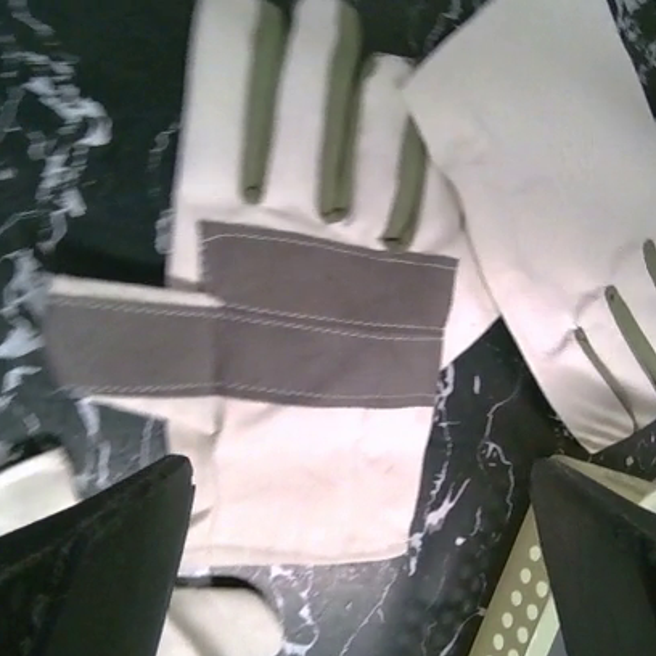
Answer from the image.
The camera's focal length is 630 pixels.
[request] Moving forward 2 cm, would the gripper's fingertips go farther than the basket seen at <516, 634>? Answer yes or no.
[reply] no
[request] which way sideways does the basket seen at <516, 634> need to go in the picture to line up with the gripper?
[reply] left
